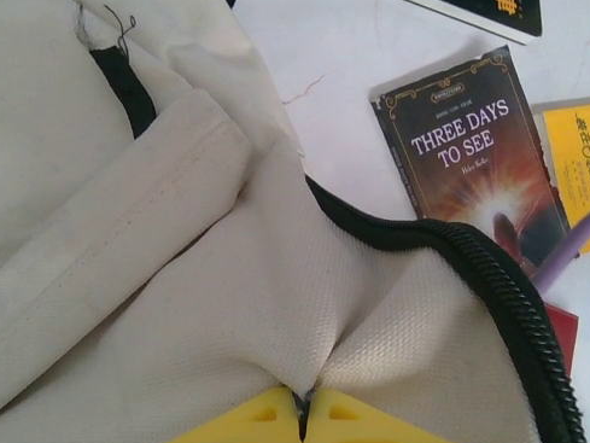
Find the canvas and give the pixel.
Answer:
(274, 313)

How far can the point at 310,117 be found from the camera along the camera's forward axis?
13.99 inches

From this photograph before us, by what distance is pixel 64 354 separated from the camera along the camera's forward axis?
7.94 inches

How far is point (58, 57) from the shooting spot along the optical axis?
0.261 m

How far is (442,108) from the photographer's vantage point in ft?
1.327

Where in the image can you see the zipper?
(514, 299)

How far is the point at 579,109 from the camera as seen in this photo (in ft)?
1.579

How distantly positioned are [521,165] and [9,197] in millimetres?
403

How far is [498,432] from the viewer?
87 mm

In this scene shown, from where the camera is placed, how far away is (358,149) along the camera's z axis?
372mm

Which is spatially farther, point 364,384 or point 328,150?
point 328,150

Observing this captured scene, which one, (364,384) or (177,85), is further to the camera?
(177,85)

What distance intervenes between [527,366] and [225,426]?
0.055m

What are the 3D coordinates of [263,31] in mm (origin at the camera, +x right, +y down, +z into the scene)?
(-23, -136, 346)

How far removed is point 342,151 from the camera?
0.364 meters

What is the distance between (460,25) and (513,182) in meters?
0.149

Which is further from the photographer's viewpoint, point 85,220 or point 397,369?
point 85,220

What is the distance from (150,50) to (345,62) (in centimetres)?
16.4

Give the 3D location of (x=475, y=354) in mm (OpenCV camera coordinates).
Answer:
(36, 27, 94)
